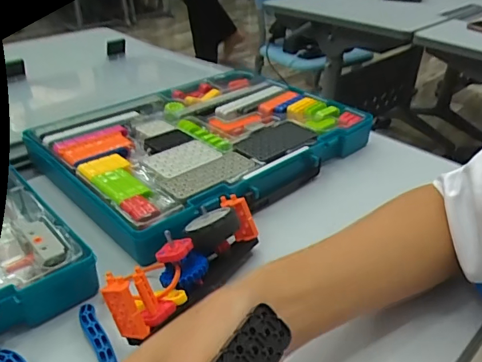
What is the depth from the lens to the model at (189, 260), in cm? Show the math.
Edges: (111, 315), (253, 220)
Physical size across the line of sight ~ 13.9 cm
Apparent size = sqrt((253 - 111)**2 + (315 - 220)**2) = 171 px
Focal length ~ 450 px
Distance = focal length * physical size / apparent size = 450 * 13.9 / 171 = 36.6 cm
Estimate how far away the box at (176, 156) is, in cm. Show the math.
Edges: (73, 201), (372, 114)
Physical size across the line of sight ~ 38.9 cm
Apparent size = sqrt((372 - 73)**2 + (201 - 114)**2) = 311 px
Distance = focal length * physical size / apparent size = 450 * 38.9 / 311 = 56.3 cm
